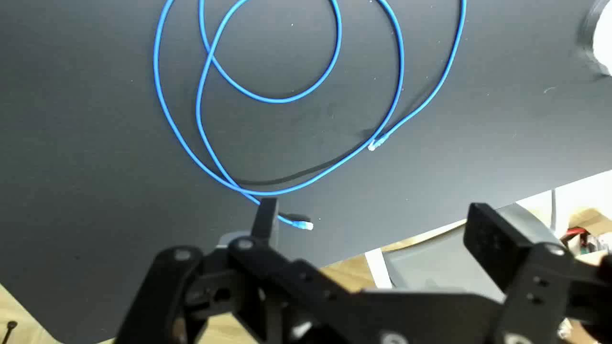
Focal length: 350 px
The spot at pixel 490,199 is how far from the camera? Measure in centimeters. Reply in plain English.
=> Somewhere near 78.2 centimetres.
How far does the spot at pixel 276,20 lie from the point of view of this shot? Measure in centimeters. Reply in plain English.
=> Close to 49.7 centimetres.
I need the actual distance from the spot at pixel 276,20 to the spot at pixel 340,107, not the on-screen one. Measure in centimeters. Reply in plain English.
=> Just about 17.0 centimetres.
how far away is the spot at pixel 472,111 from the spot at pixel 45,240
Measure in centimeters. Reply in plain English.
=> Best guess: 76.8 centimetres.
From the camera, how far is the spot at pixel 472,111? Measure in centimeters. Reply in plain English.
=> It's about 65.3 centimetres away.
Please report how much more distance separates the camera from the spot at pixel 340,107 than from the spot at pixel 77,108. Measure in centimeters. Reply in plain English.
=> 9.8 centimetres, approximately.
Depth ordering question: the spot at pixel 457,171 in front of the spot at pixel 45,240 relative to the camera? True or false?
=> false
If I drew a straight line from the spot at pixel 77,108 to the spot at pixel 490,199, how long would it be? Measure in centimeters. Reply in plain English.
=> Around 79.9 centimetres.
